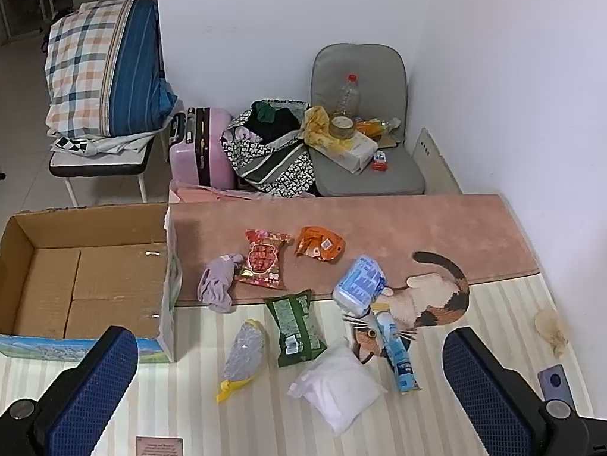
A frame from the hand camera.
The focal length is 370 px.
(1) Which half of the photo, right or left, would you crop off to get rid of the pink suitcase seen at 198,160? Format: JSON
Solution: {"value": "left"}
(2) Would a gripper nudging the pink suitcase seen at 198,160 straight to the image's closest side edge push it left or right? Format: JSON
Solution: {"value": "left"}
